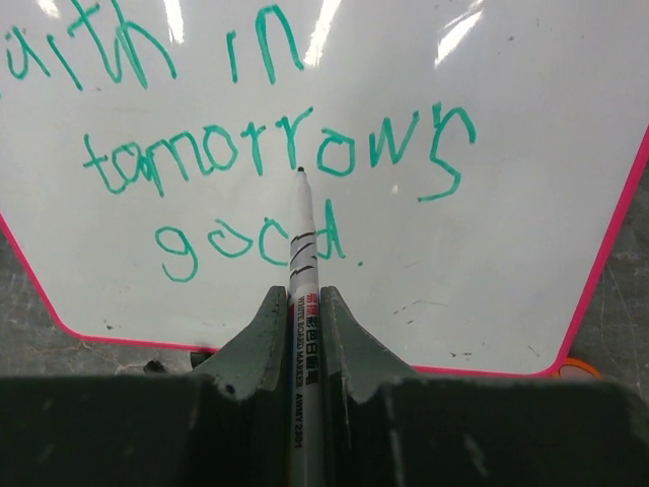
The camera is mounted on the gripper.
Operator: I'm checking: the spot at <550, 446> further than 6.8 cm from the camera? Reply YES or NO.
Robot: NO
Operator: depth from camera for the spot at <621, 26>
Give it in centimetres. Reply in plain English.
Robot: Approximately 19.5 cm.
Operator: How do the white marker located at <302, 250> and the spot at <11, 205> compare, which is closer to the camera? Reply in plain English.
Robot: The white marker located at <302, 250> is nearer.
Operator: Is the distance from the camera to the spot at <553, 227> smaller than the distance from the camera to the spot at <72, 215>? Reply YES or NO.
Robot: YES
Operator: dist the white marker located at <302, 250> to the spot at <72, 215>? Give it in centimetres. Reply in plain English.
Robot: That's roughly 23.9 cm.
